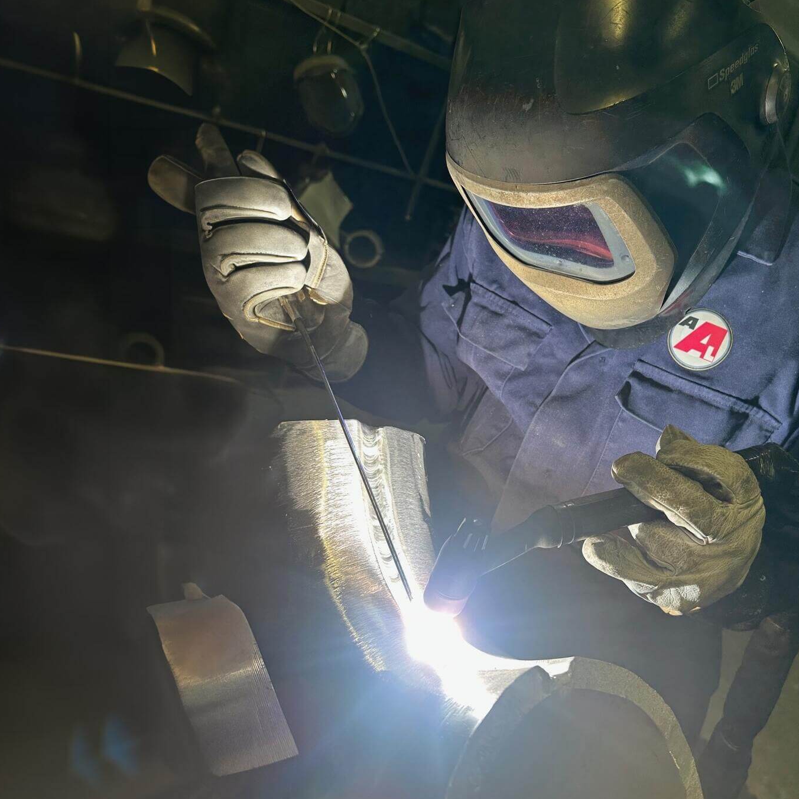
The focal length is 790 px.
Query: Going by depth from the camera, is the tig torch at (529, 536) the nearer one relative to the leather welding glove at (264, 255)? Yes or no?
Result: Yes.
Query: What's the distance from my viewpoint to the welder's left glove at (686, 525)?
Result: 49.3 centimeters.
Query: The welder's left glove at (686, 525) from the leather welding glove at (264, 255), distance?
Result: 34.8 centimeters.
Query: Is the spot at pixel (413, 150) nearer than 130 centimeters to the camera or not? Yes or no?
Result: Yes.
